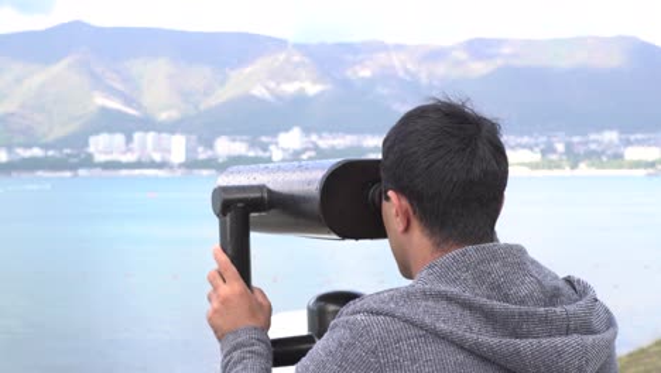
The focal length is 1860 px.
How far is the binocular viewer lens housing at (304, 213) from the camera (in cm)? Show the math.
Edges: (294, 162), (294, 365)
True size ≈ 30.9 cm
Size in pixels = 365 - 162 = 203 px
Depth = focal length * true size / size in pixels = 1860 * 30.9 / 203 = 283.1 cm
